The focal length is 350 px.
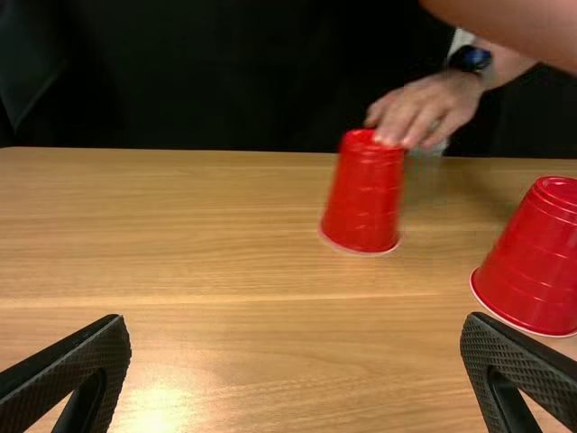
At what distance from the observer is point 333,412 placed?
0.228 metres

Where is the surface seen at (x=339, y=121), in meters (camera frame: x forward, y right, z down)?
(0.624, 0.085, -0.166)

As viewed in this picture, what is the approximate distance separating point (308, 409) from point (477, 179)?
484 mm

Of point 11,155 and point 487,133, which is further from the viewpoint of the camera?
point 487,133

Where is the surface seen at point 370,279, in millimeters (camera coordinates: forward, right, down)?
(344, 77, 63)

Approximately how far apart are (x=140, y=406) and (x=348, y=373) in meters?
0.141

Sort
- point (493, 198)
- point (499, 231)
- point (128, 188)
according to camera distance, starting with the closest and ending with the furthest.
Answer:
point (499, 231) → point (128, 188) → point (493, 198)

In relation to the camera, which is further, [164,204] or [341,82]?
[341,82]

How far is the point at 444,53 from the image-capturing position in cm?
57.6

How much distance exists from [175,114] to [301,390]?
50.6 cm

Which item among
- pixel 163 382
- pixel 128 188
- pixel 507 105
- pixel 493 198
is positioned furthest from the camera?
pixel 507 105

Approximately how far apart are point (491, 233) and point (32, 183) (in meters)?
0.595

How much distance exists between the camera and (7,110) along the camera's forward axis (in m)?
0.576

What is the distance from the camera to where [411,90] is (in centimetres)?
37.0

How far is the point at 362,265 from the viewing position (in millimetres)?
361

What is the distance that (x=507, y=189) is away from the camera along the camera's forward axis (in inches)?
21.19

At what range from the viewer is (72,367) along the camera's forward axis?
6.4 centimetres

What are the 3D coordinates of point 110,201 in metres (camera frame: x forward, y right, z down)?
(0.437, -0.226, -0.017)

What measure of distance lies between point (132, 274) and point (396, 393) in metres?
0.247

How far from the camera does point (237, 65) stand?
0.570 m

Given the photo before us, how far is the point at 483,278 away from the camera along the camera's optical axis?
1.080 ft

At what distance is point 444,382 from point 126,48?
60.4cm
